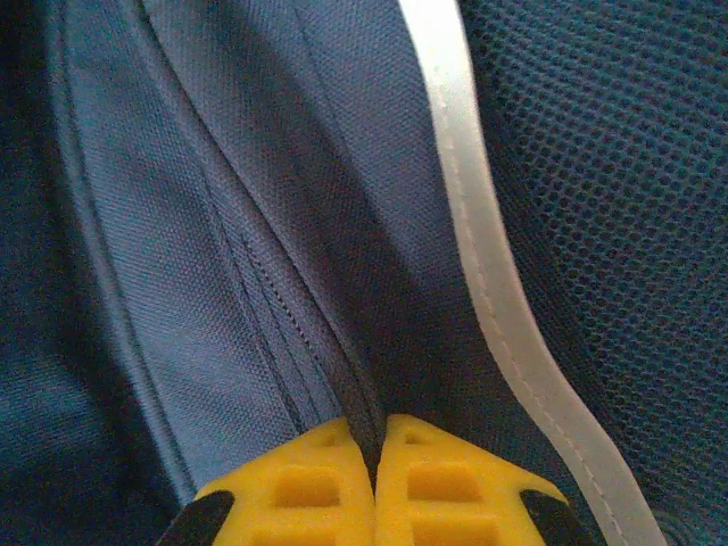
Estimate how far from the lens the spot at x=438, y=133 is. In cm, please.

It's 8.4 centimeters away.

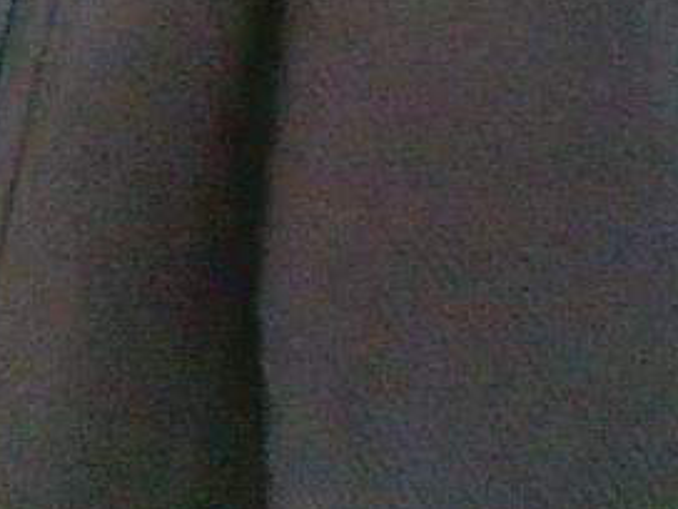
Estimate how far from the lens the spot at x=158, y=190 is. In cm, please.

It's 9.5 centimeters away.

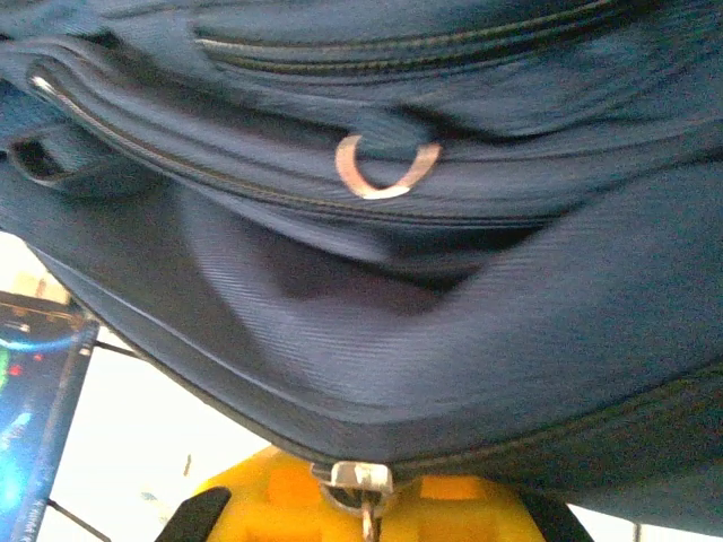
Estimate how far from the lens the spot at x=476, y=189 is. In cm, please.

It's 8.0 centimeters away.

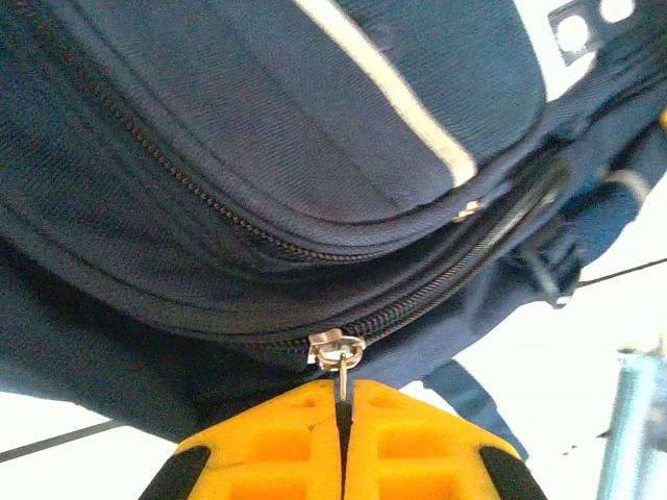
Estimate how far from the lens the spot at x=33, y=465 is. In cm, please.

It's 15.2 centimeters away.

